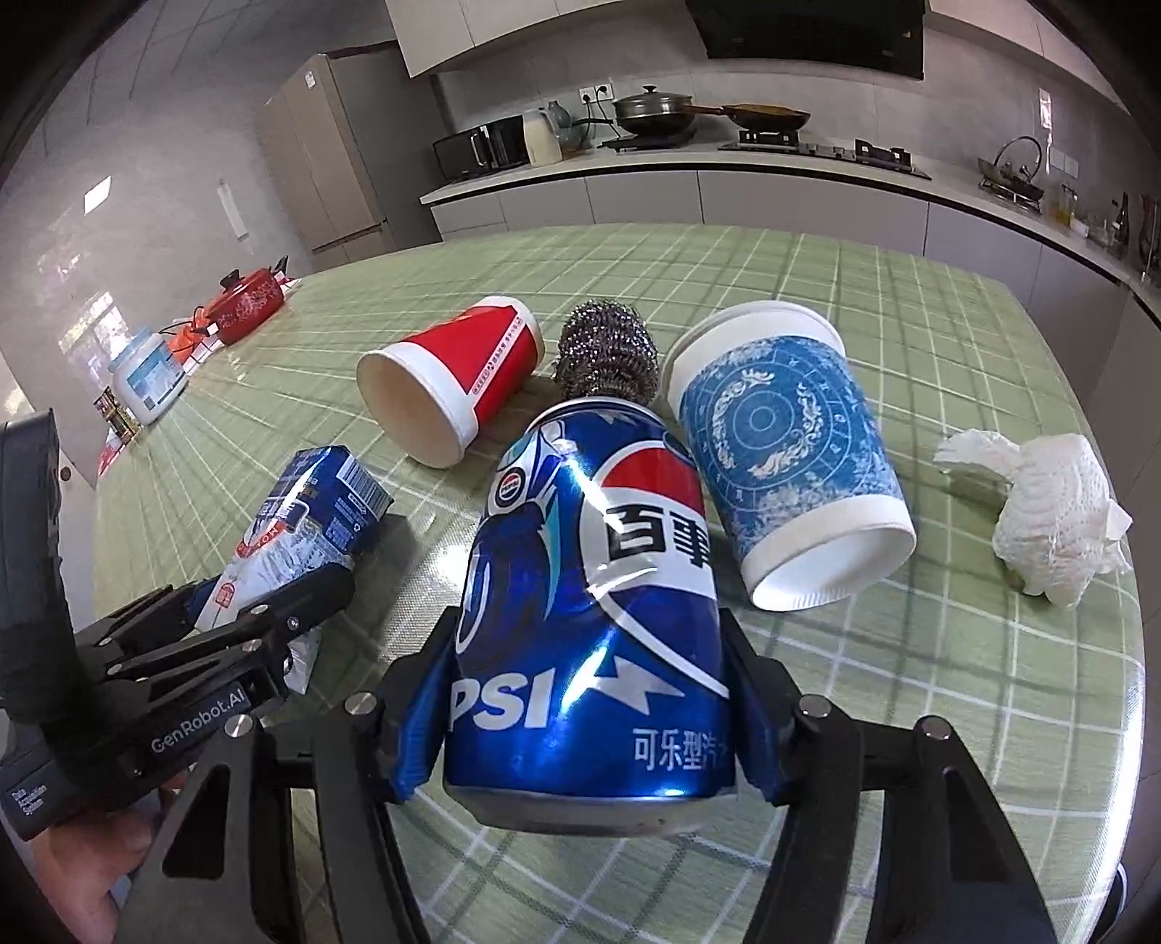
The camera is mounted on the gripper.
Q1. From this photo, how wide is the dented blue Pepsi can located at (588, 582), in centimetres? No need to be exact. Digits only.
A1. 6

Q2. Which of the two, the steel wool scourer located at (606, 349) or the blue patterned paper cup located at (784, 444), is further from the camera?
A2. steel wool scourer

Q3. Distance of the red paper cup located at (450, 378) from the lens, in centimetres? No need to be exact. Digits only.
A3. 18

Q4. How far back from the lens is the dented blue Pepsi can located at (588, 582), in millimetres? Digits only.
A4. 88

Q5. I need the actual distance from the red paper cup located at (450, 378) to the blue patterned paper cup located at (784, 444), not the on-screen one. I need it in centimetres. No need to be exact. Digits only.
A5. 13

